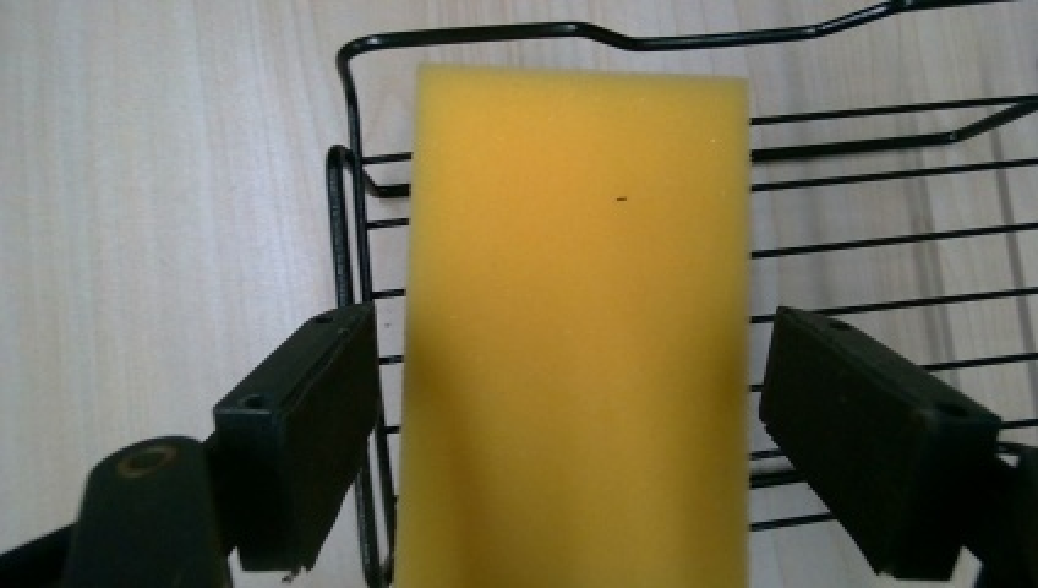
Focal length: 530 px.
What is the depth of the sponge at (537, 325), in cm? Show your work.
Real size ≈ 6.9 cm
Edges: (407, 325), (747, 325)
Apparent size = 747 − 407 = 340 px
Distance from the camera = focal length × real size / apparent size = 530 × 6.9 / 340 = 10.8 cm
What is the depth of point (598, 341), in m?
0.105
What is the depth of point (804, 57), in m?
0.181
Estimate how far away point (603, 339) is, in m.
0.105
